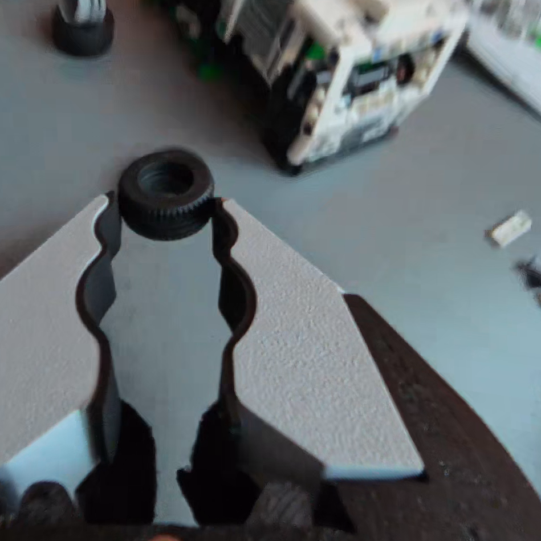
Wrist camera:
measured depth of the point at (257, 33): 195 mm
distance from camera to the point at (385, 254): 222 mm
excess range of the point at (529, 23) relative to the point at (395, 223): 88 mm
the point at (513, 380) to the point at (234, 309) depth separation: 111 mm
